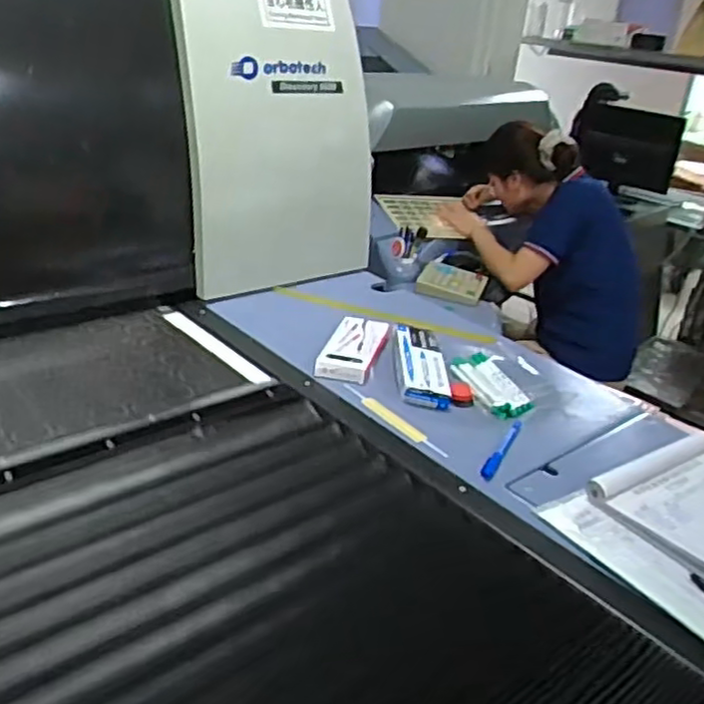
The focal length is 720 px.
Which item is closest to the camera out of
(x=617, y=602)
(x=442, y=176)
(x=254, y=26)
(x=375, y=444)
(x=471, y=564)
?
(x=617, y=602)

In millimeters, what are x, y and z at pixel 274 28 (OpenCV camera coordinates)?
(-125, -523, 1157)

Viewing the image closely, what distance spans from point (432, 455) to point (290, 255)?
2.106 feet

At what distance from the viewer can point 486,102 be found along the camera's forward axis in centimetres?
249.3

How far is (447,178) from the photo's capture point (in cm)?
240.9

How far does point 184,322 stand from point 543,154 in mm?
1207

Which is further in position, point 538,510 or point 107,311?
point 107,311

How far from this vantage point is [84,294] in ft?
3.56

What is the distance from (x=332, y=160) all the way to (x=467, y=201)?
3.397ft

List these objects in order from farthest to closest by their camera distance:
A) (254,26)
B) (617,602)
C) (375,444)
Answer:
(254,26) > (375,444) > (617,602)

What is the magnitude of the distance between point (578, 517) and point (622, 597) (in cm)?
11.4

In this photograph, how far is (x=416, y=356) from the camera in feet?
3.47

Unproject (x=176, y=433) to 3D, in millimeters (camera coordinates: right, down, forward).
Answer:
(-213, 98, 866)

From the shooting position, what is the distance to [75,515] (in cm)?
71.0

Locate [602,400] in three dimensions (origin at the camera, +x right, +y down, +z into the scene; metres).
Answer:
(0.329, 0.064, 0.941)

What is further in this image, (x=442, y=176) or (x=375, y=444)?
(x=442, y=176)

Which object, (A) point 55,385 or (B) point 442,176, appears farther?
(B) point 442,176

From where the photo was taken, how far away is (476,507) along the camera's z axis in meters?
0.76

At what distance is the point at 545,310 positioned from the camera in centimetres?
248.6

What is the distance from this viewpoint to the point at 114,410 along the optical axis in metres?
0.88

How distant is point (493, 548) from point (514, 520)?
0.04m

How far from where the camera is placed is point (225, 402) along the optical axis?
0.90 metres

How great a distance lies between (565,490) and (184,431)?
45.0 centimetres
